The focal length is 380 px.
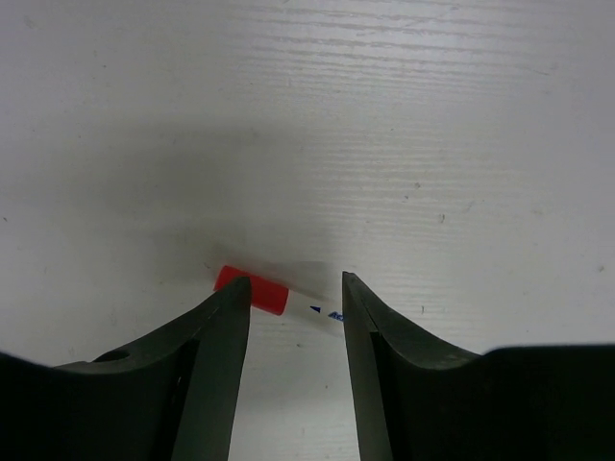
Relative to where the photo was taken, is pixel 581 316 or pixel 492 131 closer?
pixel 492 131

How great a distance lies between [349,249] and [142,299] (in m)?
0.093

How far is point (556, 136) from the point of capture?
0.158m

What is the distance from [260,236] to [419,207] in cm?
6.9

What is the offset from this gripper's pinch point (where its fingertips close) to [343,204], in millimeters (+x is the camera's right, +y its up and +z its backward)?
(19, 31, -10)

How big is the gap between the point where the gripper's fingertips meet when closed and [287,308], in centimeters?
2.8

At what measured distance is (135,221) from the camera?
6.06 inches

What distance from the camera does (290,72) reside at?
0.142 meters

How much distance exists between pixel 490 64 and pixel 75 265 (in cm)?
18.7

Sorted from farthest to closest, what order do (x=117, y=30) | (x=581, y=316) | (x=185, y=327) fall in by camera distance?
(x=581, y=316) → (x=117, y=30) → (x=185, y=327)

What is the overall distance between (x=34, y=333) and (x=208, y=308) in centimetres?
11.3

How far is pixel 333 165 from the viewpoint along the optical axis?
0.154 m

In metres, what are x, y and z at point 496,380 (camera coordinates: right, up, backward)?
(0.016, -0.013, -0.033)

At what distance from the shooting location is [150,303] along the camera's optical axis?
0.166m

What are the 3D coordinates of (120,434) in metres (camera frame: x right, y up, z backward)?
(-0.026, -0.028, -0.052)

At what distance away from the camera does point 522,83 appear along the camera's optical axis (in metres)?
0.150

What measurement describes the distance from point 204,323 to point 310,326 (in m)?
0.088

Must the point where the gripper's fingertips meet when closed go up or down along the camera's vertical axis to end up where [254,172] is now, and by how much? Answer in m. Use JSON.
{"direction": "up", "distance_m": 0.044}

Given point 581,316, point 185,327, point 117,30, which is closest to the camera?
point 185,327

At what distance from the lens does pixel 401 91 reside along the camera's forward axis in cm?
14.7

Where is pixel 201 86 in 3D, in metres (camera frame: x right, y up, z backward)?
(-0.040, 0.055, -0.141)

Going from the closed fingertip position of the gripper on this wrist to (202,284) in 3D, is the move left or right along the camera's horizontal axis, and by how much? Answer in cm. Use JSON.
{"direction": "left", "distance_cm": 4.1}

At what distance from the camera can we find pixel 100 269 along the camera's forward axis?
159 mm

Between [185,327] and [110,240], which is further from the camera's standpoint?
[110,240]

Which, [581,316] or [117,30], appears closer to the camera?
[117,30]

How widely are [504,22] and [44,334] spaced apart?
230mm

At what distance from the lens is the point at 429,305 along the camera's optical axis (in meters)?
0.178
